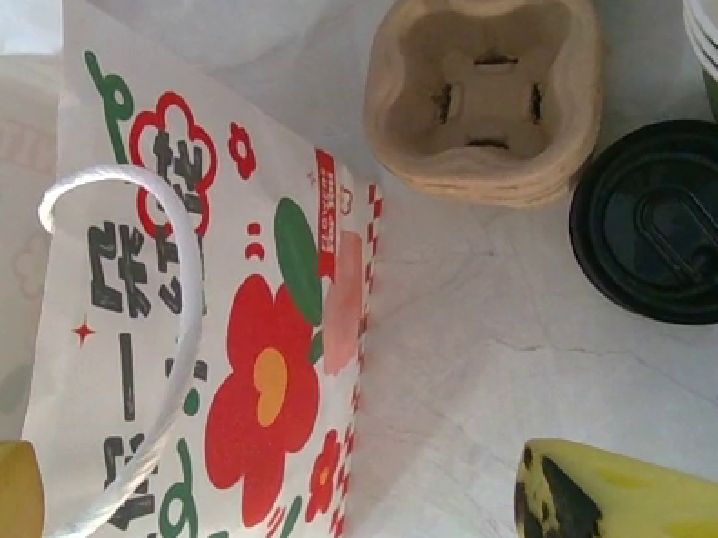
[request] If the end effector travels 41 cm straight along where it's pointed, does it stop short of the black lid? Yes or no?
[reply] No
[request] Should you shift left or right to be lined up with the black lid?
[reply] Right
